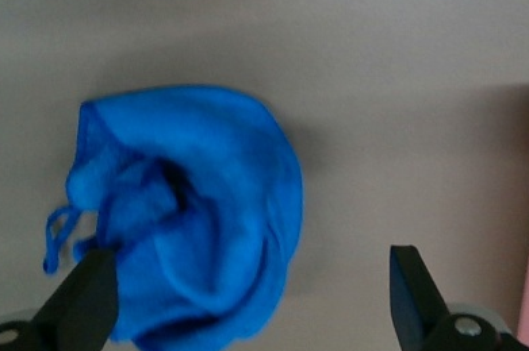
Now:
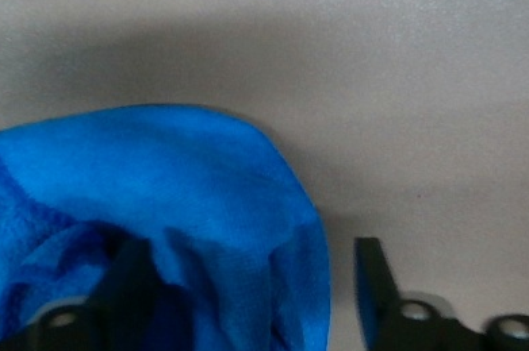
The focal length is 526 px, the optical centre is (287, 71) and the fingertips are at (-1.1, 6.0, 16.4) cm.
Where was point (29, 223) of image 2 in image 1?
[116, 156]
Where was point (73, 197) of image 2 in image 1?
[146, 143]
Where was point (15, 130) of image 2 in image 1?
[109, 99]
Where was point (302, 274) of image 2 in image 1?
[285, 193]
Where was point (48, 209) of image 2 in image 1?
[129, 149]
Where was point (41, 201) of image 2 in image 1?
[126, 144]
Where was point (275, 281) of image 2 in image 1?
[271, 197]
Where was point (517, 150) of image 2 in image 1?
[425, 121]
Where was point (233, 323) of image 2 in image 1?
[245, 217]
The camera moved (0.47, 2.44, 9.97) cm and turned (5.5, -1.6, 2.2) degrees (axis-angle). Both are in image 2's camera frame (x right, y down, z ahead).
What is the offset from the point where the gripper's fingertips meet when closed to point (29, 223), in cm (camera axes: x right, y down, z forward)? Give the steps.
Same point in image 1: (116, 156)
Lens distortion: small
Without the rotation = (116, 156) rotated by (-5.5, 1.6, -2.2) degrees = (133, 214)
Disparity in x = 133 − 29 = 104 px
Pixels from centre = 133 − 287 = -154 px
Depth = (focal length × move right − pixels from centre × move ahead) / disparity = (526 × 0.47 − (-154) × 9.97) / 104 = (247.22 − (-1535.38)) / 104 = 1782.6 / 104 = 17.1 cm
Right of the camera = (x − centre x) × depth / focal length = (29 − 287) × 17.1 / 526 = -8.4 cm
Down from the camera = (y − centre y) × depth / focal length = (223 − 71) × 17.1 / 526 = 4.9 cm
Offset = (right, down, depth) − fingertips = (-8.4, 4.9, 17.1) − (-1.1, 6.0, 16.4) = (-7.3, -1.1, 0.7) cm
Between the fingers? no
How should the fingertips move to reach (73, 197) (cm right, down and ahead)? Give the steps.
Same point in image 1: (146, 143)
Lens distortion: small
Without the rotation = (146, 143) rotated by (-5.5, 1.6, -2.2) degrees = (163, 200)
Disparity in x = 163 − 73 = 90 px
Pixels from centre = 163 − 287 = -124 px
Depth = (focal length × move right − pixels from centre × move ahead) / disparity = (526 × 0.47 − (-124) × 9.97) / 90 = (247.22 − (-1236.28)) / 90 = 1483.5 / 90 = 16.5 cm
Right of the camera = (x − centre x) × depth / focal length = (73 − 287) × 16.5 / 526 = -6.7 cm
Down from the camera = (y − centre y) × depth / focal length = (197 − 71) × 16.5 / 526 = 4.0 cm
Offset = (right, down, depth) − fingertips = (-6.7, 4.0, 16.5) − (-1.1, 6.0, 16.4) = (-5.6, -2.0, 0.1) cm
Between the fingers? no
